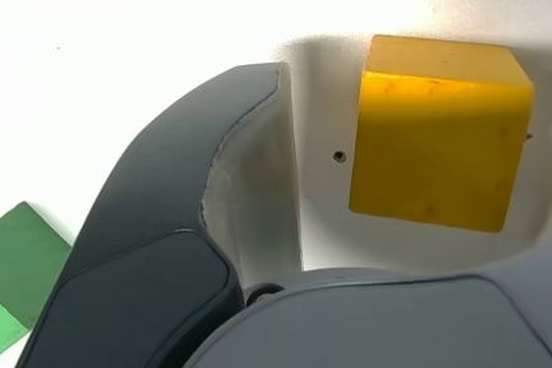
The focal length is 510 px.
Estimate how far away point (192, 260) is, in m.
0.073
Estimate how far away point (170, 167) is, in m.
0.091
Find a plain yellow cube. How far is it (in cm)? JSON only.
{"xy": [441, 132], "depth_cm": 12.9}
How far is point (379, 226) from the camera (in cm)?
18.6
